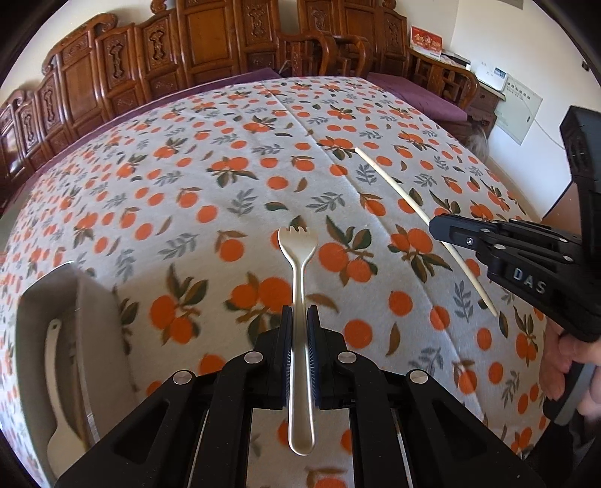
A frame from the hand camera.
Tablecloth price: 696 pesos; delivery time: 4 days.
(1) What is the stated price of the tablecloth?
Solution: 696 pesos
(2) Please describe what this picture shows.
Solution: A black gripper is positioned around a pale fork-like utensil on a table covered with a fruit-patterned cloth, with a grey container holding another utensil on the left, a hand holding a black device on the right, and carved wooden seating in the background.
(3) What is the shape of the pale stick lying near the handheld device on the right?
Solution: Long, thin and straight
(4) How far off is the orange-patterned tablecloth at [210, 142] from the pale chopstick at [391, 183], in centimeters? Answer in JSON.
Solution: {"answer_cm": 23.8}
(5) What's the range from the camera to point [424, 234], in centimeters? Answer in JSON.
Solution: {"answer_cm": 19.7}
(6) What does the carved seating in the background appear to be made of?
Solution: Wood
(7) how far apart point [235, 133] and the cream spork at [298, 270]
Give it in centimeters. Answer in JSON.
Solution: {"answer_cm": 24.9}
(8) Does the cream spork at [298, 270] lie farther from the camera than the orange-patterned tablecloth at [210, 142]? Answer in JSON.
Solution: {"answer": false}
